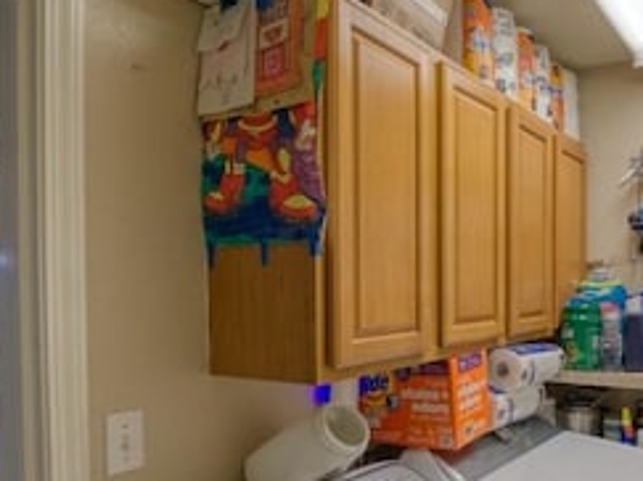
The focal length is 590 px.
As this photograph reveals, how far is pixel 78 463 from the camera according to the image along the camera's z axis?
4.20ft

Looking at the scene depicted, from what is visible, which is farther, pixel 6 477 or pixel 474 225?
pixel 474 225

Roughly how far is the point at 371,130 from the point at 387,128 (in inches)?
2.3

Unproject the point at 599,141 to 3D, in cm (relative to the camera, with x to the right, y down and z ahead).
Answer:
(123, -45, 243)

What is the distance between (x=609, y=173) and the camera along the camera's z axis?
238 centimetres

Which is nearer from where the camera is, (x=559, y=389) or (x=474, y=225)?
(x=474, y=225)

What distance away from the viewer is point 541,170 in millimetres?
2035

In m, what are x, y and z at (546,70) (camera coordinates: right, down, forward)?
(0.88, -0.67, 2.22)

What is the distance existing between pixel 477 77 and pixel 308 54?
662mm

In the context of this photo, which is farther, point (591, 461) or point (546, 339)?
point (546, 339)

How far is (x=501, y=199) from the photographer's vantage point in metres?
1.80

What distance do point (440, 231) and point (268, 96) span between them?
521 mm

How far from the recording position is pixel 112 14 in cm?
142

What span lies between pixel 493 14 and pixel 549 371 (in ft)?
3.92

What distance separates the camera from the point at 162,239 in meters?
1.45

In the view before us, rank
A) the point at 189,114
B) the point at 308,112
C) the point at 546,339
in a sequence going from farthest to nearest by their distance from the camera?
the point at 546,339 → the point at 189,114 → the point at 308,112

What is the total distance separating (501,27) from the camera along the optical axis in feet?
6.28

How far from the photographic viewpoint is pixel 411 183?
1.47 metres

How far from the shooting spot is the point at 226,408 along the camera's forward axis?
5.03ft

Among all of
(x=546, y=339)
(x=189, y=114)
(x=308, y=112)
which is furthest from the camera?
(x=546, y=339)

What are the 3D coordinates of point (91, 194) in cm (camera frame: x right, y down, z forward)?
(-40, -8, 136)

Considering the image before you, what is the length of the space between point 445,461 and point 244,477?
508mm

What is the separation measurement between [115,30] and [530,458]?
1.47m
